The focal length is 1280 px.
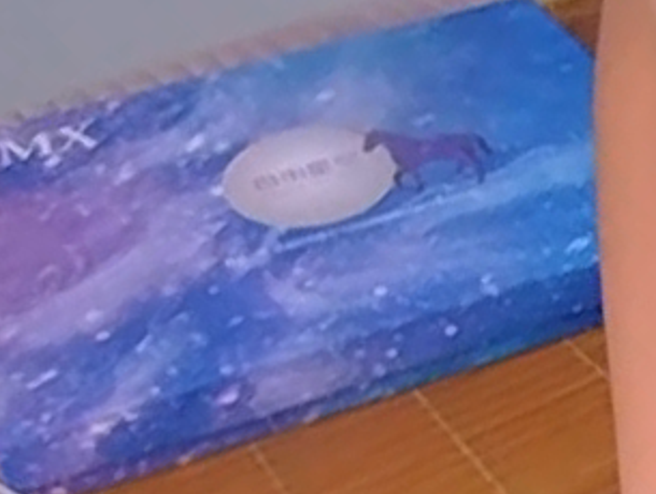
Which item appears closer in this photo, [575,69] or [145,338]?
[145,338]

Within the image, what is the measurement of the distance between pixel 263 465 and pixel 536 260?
0.117 meters

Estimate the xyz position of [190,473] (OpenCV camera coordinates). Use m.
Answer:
(-0.046, 0.076, 0.434)

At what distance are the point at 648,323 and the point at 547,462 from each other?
0.112 m

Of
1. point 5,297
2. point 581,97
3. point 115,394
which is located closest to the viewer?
point 115,394

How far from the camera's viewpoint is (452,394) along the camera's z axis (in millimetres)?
447

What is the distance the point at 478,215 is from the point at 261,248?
0.080 meters

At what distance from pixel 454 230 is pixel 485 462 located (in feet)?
0.291

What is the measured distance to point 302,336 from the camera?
0.427m

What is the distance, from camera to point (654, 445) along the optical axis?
30.4cm

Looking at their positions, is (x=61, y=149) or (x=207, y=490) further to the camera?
(x=61, y=149)

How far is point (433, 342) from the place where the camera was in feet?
1.431

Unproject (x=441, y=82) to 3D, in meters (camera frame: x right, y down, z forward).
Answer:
(0.048, -0.069, 0.539)

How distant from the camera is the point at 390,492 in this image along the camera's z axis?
0.414 meters

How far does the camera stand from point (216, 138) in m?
0.524

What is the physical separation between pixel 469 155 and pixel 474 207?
32mm

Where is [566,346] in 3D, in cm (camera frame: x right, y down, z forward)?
(8.6, 3.6, 45.6)

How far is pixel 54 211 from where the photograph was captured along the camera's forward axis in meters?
0.500

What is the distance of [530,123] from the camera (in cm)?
51.2

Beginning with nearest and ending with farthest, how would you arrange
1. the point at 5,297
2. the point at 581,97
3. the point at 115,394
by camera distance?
the point at 115,394
the point at 5,297
the point at 581,97

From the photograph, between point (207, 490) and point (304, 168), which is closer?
point (207, 490)

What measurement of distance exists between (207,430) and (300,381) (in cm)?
3.4

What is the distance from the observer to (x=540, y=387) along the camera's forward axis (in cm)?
44.5
